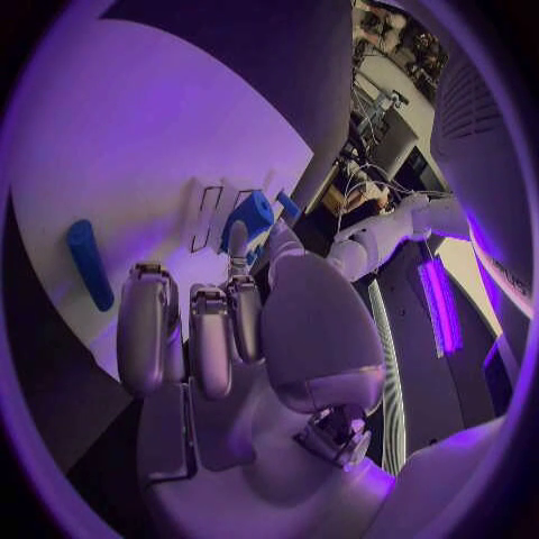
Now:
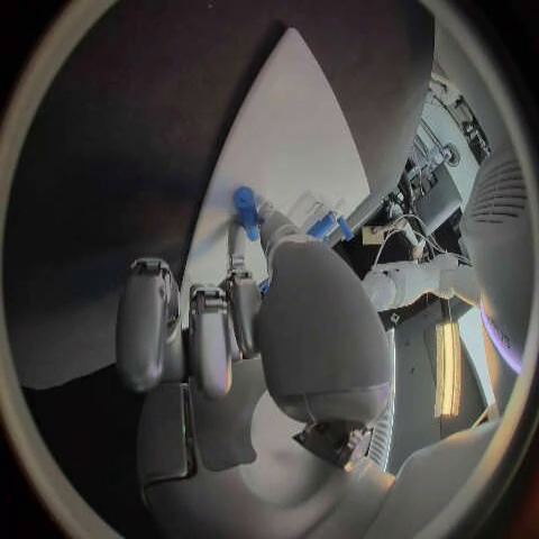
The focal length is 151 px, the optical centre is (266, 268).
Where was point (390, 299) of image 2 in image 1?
[362, 264]
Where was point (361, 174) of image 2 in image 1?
[285, 129]
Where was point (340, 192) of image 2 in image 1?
[261, 161]
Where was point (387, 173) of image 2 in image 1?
[330, 124]
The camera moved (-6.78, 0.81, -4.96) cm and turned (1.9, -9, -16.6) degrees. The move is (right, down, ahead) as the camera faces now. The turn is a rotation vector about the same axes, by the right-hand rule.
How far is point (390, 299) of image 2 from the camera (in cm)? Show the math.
In image 1: (362, 264)
Lens distortion: too large to triangulate
Depth ≈ 33.3 cm
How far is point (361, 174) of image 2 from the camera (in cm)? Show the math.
In image 1: (285, 129)
Lens distortion: too large to triangulate
Depth ≈ 19.2 cm
